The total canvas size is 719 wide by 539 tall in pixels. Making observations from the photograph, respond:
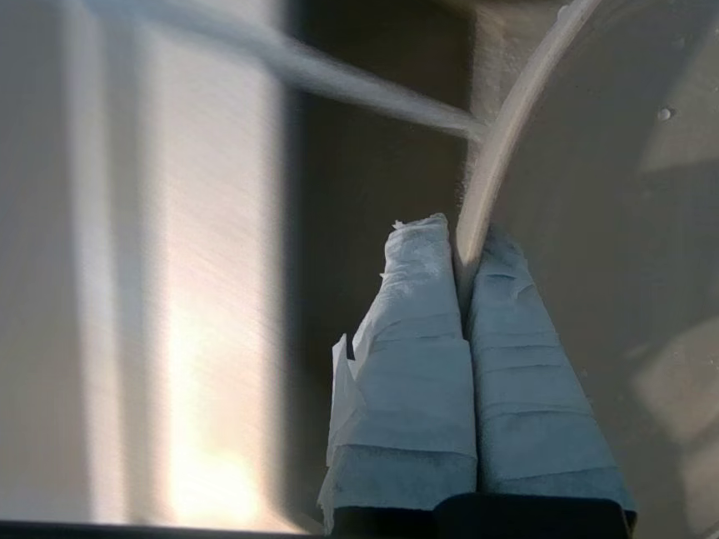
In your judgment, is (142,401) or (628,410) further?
(142,401)

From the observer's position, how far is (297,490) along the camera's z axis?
1.202 ft

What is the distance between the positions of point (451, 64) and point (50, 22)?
32.3 cm

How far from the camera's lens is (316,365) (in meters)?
0.385

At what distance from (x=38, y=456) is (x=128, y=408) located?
6.9 centimetres

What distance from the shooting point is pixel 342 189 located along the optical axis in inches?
16.08

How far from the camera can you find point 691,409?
0.650ft

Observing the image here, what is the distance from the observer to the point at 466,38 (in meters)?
0.484

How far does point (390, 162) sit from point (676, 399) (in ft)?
0.973

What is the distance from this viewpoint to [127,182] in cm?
45.2

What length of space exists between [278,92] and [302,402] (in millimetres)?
215

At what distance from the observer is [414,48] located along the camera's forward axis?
444 mm

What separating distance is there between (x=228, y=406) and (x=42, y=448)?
153mm

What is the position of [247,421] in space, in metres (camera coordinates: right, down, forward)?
(-0.079, 0.110, 0.393)

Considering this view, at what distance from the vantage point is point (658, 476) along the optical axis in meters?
0.194

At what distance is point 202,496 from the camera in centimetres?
43.2

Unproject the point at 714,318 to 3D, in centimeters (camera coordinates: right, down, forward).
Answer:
(13.6, 1.9, 19.4)

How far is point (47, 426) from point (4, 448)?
3.0 cm

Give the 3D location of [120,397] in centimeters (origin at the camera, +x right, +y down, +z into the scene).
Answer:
(-19.8, 10.7, 46.5)

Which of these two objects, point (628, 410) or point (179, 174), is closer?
point (628, 410)

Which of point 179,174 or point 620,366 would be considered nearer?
point 620,366
